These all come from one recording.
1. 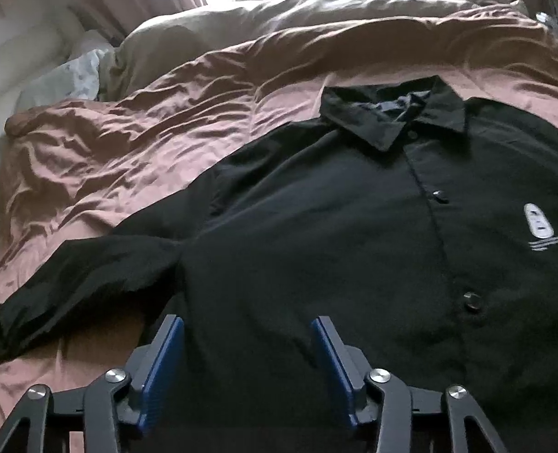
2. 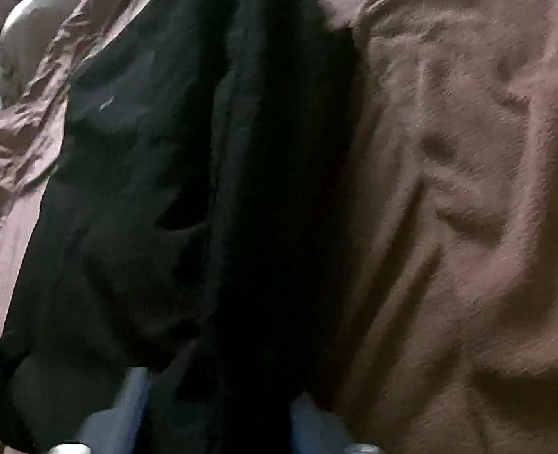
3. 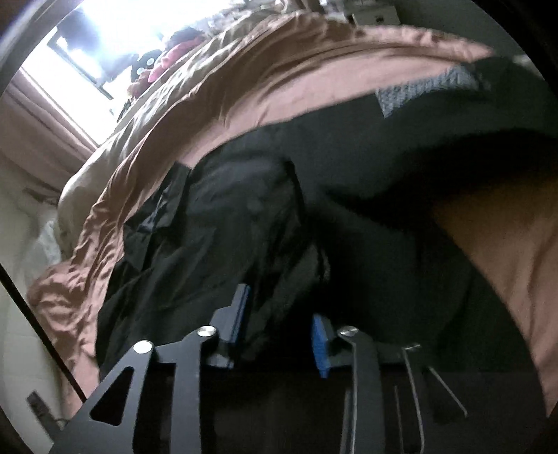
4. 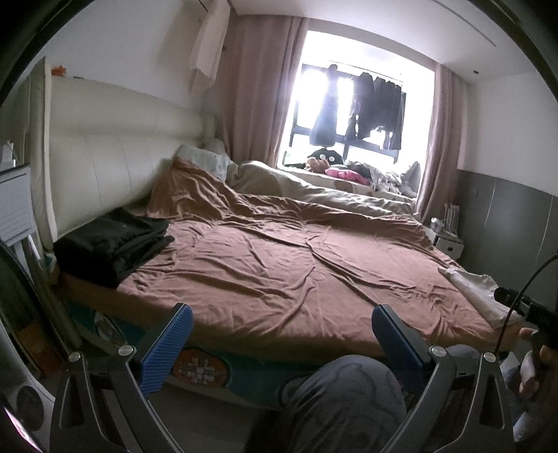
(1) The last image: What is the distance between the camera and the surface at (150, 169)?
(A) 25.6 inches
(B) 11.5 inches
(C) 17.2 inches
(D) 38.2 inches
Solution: (D) 38.2 inches
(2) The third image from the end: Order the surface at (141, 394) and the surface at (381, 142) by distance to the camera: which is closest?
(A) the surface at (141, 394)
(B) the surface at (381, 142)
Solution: (A) the surface at (141, 394)
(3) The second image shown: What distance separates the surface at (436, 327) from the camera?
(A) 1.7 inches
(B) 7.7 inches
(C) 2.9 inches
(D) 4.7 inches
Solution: (D) 4.7 inches
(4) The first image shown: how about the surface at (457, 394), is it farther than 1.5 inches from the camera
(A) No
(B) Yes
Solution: (B) Yes
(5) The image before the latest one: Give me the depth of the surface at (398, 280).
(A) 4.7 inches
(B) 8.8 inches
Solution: (A) 4.7 inches
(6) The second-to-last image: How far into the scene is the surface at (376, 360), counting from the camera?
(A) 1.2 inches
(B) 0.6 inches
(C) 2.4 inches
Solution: (C) 2.4 inches
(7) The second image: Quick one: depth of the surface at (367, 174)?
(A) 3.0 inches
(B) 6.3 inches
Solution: (B) 6.3 inches
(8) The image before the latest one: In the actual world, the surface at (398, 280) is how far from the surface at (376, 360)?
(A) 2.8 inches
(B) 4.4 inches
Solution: (A) 2.8 inches
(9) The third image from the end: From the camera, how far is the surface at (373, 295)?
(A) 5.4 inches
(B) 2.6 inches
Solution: (A) 5.4 inches
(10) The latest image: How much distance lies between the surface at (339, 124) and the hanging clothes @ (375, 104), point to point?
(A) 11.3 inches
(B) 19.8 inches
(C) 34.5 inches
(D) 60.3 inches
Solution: (B) 19.8 inches
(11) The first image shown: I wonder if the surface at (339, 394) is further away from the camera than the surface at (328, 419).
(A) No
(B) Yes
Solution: (A) No
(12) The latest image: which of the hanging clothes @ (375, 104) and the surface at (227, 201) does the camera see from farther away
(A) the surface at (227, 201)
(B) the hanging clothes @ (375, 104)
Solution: (B) the hanging clothes @ (375, 104)
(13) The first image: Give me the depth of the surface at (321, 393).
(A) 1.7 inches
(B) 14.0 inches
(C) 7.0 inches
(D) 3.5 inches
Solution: (C) 7.0 inches
